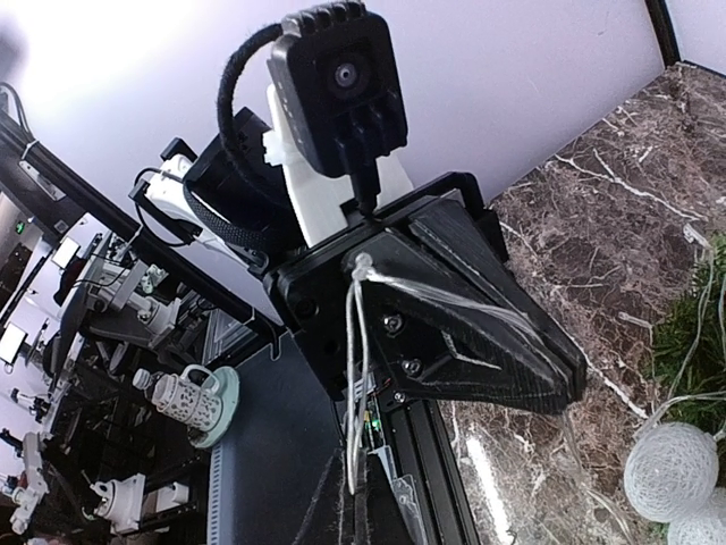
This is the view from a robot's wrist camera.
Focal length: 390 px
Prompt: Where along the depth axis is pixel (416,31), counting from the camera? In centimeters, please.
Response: 49.2 centimeters.

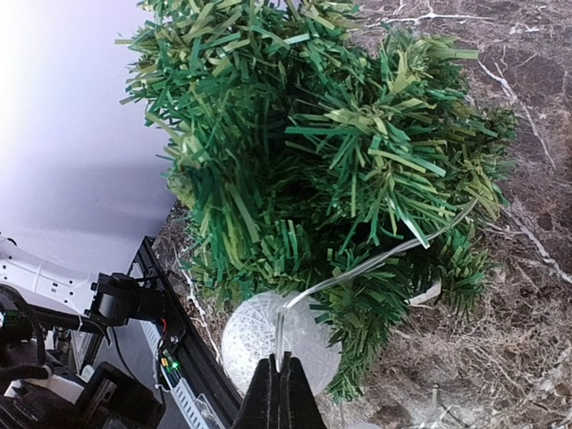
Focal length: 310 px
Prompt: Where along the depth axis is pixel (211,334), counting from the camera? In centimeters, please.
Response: 43.4 centimeters.

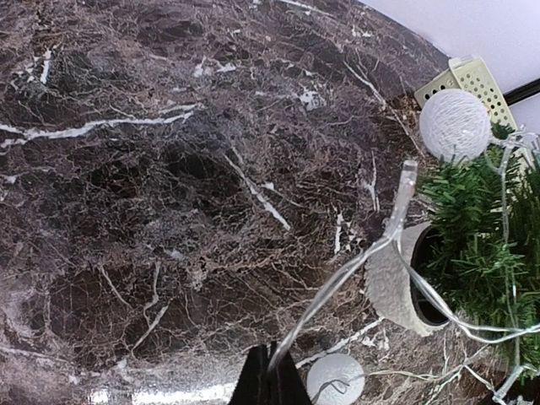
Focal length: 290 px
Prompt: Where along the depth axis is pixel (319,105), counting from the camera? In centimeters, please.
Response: 29.6 centimeters.

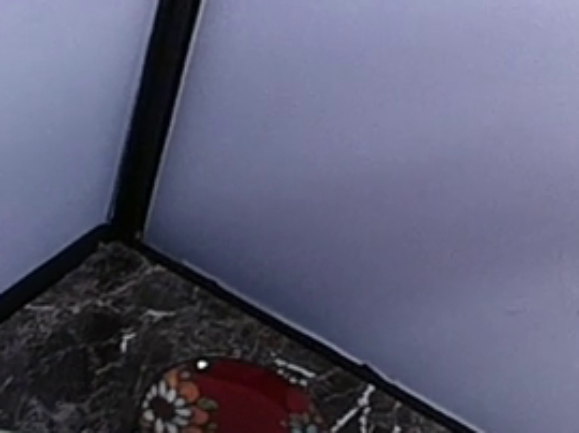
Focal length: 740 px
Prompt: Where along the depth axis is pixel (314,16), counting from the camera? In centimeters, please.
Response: 64.3 centimeters.

